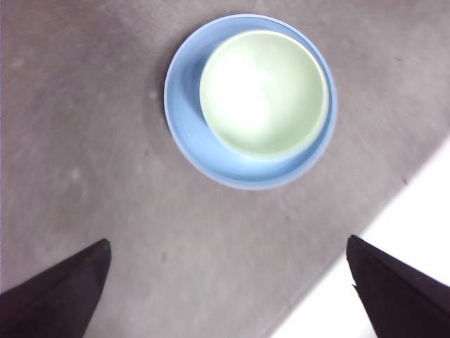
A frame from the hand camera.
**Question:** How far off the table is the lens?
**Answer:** The camera is at 38.0 centimetres.

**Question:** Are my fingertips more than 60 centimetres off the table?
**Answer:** no

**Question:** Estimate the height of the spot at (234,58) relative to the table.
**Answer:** Its height is 2.3 centimetres.

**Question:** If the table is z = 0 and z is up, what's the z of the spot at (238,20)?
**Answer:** It's 1.9 centimetres up.

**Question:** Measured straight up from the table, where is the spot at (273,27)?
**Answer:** It's 1.6 centimetres up.

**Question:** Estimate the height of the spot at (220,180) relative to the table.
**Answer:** Its height is 2.1 centimetres.

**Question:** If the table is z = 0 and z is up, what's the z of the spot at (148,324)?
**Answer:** Its height is 0.0 centimetres.

